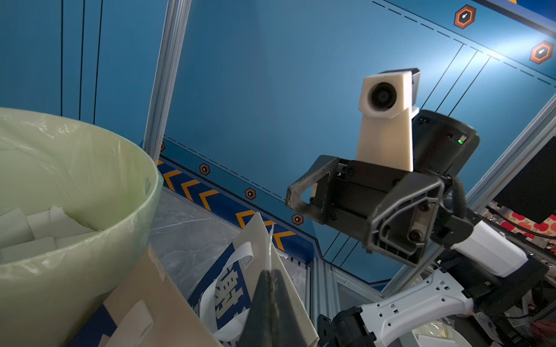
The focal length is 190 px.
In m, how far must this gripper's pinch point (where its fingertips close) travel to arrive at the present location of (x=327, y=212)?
0.123

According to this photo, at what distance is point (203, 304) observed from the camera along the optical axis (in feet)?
1.059

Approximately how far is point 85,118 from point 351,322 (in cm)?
77.9

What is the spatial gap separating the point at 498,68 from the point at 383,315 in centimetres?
61.9

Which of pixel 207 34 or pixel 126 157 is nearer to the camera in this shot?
pixel 126 157

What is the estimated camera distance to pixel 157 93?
66.7 cm

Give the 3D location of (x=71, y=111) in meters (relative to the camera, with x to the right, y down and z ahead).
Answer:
(-0.479, -0.131, 0.463)

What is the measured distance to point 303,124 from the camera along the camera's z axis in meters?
0.618

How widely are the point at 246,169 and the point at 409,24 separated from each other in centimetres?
59.9

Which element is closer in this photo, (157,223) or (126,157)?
(126,157)

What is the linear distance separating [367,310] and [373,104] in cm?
42.8

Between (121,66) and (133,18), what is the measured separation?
0.121m

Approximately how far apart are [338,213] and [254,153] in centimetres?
51.2

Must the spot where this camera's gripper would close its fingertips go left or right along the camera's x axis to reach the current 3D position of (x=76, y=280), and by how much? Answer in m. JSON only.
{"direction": "left", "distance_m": 0.167}

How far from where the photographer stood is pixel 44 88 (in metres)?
0.398

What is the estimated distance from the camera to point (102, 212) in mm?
362

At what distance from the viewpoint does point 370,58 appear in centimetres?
53.1

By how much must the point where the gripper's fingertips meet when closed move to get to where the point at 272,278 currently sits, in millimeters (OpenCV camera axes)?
(0, 1, 3)

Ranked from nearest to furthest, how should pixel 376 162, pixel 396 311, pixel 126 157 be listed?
pixel 376 162
pixel 126 157
pixel 396 311

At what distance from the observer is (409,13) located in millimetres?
487

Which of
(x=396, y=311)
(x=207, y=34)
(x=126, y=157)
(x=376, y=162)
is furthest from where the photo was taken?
(x=207, y=34)

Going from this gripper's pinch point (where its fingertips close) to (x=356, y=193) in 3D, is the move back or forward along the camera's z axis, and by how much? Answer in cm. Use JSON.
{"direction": "forward", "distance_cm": 9.5}

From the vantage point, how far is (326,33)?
1.760ft

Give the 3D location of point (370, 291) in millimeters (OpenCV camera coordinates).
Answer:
(366, 423, 721)

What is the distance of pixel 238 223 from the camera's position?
77.7 centimetres

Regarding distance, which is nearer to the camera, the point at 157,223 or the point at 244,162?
the point at 157,223

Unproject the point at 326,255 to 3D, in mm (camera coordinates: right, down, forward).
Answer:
(206, 302, 739)
